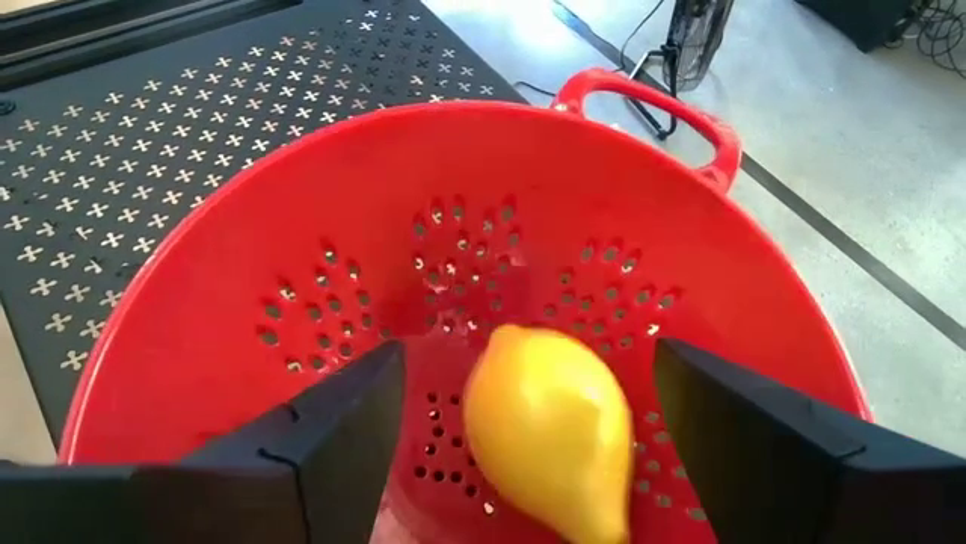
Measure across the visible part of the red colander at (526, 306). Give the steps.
True span: about 14.9 cm
Endpoints: (119, 306), (817, 306)
Span in the image = 817 - 119 = 698 px
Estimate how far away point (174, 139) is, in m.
0.208
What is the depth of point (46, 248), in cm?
17.6
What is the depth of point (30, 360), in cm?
15.5
